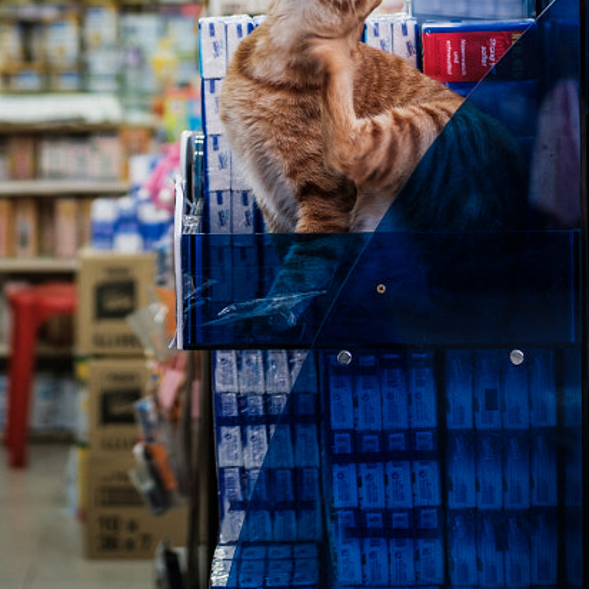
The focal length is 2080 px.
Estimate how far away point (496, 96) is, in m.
2.23
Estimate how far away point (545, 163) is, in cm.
224.8
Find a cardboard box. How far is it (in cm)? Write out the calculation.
Pixel: (123, 512)
Opposite edges: (80, 455), (156, 548)
Span in pixels = sqrt((156 - 80)^2 + (548 - 455)^2) = 120 px
Actual span ≈ 24.3 cm
Depth = focal length * actual span / span in pixels = 2080 * 24.3 / 120 = 421.2 cm
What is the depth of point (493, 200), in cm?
224.0
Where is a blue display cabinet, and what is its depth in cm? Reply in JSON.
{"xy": [406, 362], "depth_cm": 226.2}
